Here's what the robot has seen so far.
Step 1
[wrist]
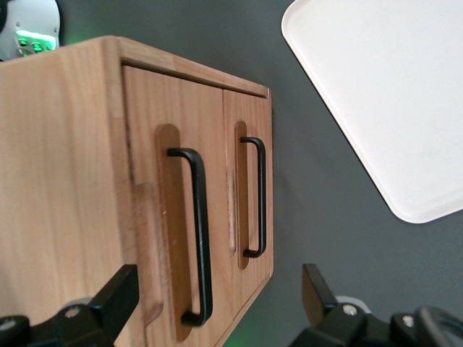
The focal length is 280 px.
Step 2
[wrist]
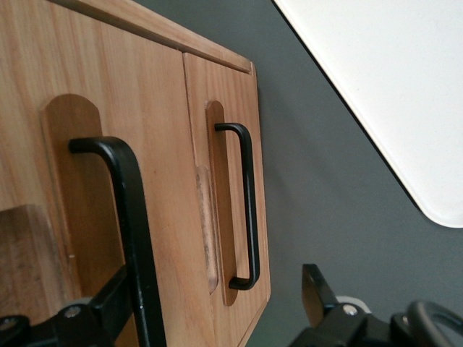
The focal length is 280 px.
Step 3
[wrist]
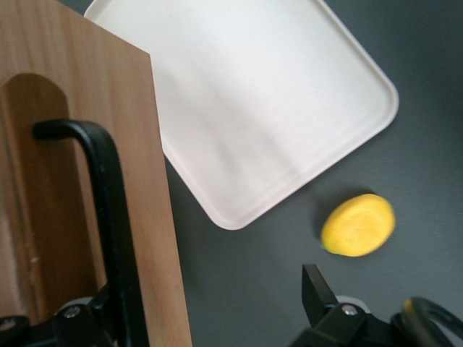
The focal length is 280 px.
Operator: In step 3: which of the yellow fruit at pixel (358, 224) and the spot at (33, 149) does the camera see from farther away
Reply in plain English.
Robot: I think the yellow fruit at pixel (358, 224).
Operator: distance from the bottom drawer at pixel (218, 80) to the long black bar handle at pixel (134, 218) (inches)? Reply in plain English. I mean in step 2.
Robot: Just about 7.5 inches.
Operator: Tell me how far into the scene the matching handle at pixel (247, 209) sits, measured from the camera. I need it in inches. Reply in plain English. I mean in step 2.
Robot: Looks like 10.5 inches.
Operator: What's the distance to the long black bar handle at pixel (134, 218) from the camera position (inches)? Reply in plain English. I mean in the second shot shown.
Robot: That's 5.0 inches.
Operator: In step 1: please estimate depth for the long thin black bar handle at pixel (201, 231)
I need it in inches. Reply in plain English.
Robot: 9.5 inches or so.
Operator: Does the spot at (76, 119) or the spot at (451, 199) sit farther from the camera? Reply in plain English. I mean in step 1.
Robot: Farther: the spot at (451, 199)
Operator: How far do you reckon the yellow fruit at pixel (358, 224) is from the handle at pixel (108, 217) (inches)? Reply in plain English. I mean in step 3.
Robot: It's about 10.6 inches.
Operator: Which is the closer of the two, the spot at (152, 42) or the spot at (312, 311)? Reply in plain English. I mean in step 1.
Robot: The spot at (312, 311) is closer.
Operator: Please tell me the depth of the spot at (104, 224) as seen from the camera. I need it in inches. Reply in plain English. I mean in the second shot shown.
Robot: It's 5.8 inches away.
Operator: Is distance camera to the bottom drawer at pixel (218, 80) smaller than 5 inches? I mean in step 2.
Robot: No.
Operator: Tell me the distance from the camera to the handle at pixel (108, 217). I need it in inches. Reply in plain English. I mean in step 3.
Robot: Estimated at 4.2 inches.
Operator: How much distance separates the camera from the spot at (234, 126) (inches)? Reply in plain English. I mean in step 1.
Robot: It's 14.2 inches away.
